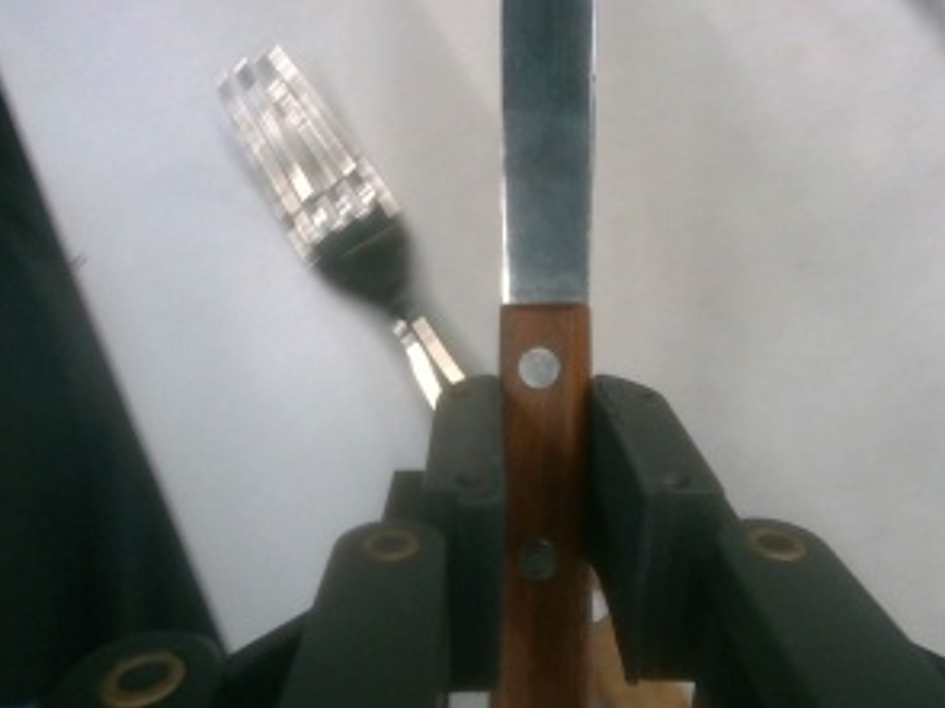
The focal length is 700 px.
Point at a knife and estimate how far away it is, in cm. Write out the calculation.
Pixel: (542, 696)
Edges: (505, 384), (589, 384)
Apparent size = 589 - 505 = 84 px
True size ≈ 1.1 cm
Depth = focal length × true size / apparent size = 700 × 1.1 / 84 = 9.2 cm
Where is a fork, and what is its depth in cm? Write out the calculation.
Pixel: (325, 187)
Edges: (303, 255), (393, 195)
Apparent size = √((393 - 303)² + (255 - 195)²) = 108 px
True size ≈ 2.6 cm
Depth = focal length × true size / apparent size = 700 × 2.6 / 108 = 16.9 cm
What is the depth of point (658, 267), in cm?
16.6
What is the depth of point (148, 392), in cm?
16.2
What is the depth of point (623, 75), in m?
0.178
